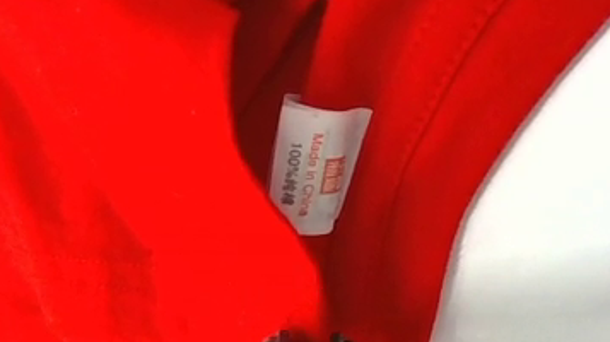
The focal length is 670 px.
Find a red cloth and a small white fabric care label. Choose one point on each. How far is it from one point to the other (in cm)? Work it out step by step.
Red cloth: at (40, 52), depth ≈ 14.6 cm
Small white fabric care label: at (316, 146), depth ≈ 13.0 cm
Gap in the image plane ≈ 6.5 cm
Depth gap = 14.6 - 13.0 = 1.6 cm
Distance = sqrt(gap in the image plane^2 + depth gap^2) = sqrt(6.5^2 + 1.6^2) = 6.7 cm
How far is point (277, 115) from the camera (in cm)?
13.6
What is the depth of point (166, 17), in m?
0.13
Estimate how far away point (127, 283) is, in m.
0.17
